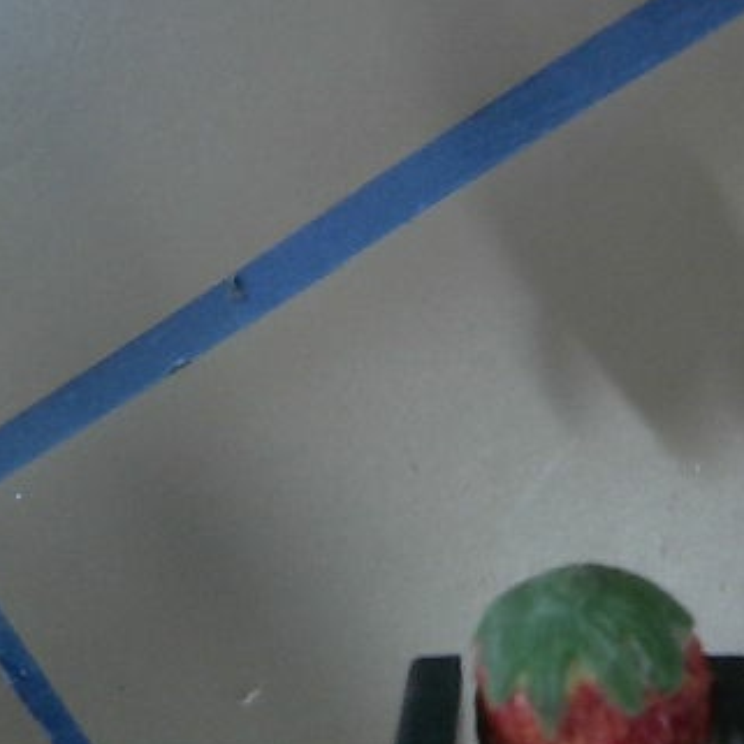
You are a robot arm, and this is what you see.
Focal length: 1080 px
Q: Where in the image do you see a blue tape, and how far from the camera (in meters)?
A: [520, 126], 0.19 metres
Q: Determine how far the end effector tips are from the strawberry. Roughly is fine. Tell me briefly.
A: I'd put it at 0.03 metres.
